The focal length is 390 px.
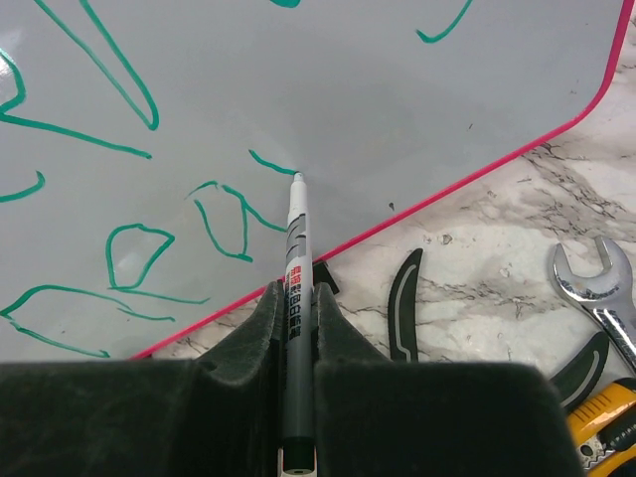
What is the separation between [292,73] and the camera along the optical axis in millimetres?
151

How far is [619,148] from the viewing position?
250 millimetres

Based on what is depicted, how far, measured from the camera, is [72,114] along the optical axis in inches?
5.39

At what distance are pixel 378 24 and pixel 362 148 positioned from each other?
5.7 centimetres

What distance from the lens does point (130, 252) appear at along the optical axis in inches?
7.57

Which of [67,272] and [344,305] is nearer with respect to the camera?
[67,272]

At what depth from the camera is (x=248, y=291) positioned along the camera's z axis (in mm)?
247

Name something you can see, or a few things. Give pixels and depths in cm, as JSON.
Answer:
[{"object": "yellow utility knife", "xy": [606, 428], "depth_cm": 20.1}, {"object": "grey marker", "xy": [297, 258], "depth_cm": 14.9}, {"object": "wrench", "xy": [596, 288], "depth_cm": 22.6}, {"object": "whiteboard", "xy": [349, 89], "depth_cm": 16.4}]

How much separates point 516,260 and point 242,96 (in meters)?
0.194

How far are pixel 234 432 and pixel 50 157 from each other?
0.462 feet

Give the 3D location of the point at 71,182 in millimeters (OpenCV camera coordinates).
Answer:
(-101, -24, 155)

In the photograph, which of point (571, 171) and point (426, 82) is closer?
point (426, 82)

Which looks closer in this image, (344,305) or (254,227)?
(254,227)

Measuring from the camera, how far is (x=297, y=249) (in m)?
0.152

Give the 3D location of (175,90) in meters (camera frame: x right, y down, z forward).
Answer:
(-0.054, -0.055, 0.142)

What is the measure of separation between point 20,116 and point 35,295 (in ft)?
0.331

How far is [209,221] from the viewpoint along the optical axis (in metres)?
0.193

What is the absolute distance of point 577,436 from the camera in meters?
0.203
